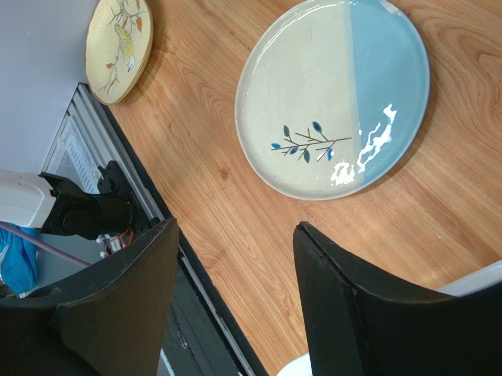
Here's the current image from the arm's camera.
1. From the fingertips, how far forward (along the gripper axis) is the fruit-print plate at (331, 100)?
20.2 cm ahead.
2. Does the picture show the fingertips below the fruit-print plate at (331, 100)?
Yes.
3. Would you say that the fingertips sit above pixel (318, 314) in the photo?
Yes.
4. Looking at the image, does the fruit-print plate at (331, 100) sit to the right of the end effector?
yes
